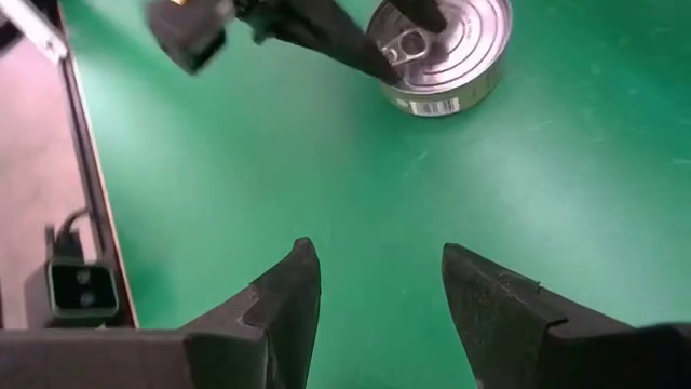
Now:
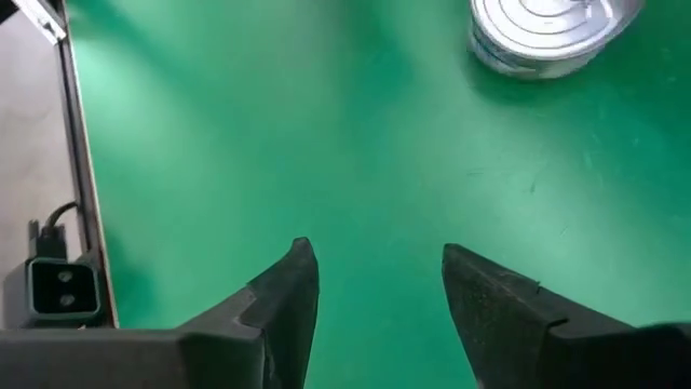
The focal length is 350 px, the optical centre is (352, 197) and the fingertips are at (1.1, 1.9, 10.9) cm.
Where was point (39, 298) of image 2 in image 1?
[60, 297]
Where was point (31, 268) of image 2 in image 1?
[51, 270]
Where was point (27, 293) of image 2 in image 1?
[49, 293]
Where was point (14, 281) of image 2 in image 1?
[35, 282]
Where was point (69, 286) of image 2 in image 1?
[88, 286]
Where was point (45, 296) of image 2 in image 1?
[66, 295]
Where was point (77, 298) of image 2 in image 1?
[96, 297]
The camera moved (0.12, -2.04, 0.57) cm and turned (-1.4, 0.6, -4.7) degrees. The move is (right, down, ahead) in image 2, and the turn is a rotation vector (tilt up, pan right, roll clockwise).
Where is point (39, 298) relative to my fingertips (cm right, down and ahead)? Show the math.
Same point in image 1: (60, 297)
Lens distortion: small
With the camera's turn undone = (60, 297) rotated by (1.4, -0.6, 4.7) degrees = (49, 264)
Parallax in y = 264 - 298 = -34 px
Pixels from centre = 264 - 197 = 67 px
Depth = (focal length · move down - pixels from centre · move ahead) / parallax = (350 · (-2.04) - 67 · 0.57) / (-34) = (-714 - 38.19) / (-34) = -752.19 / (-34) = 22.1 cm
Right of the camera ≈ -20.1 cm
Down from the camera ≈ 6.5 cm
From the fingertips = (right, down, depth) - fingertips = (-20.1, 6.5, 22.1) - (1.1, 1.9, 10.9) = (-21.2, 4.6, 11.2) cm
Would the fingertips close on that exact spot? no
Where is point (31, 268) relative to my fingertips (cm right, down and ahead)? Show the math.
Same point in image 1: (51, 270)
Lens distortion: small
With the camera's turn undone = (51, 270) rotated by (1.4, -0.6, 4.7) degrees = (41, 237)
Parallax in y = 237 - 268 = -31 px
Pixels from centre = 237 - 197 = 40 px
Depth = (focal length · move down - pixels from centre · move ahead) / parallax = (350 · (-2.04) - 40 · 0.57) / (-31) = (-714 - 22.8) / (-31) = -736.8 / (-31) = 23.8 cm
Right of the camera ≈ -22.1 cm
Down from the camera ≈ 4.9 cm
From the fingertips = (right, down, depth) - fingertips = (-22.1, 4.9, 23.8) - (1.1, 1.9, 10.9) = (-23.2, 3.0, 12.9) cm
Would the fingertips close on that exact spot? no
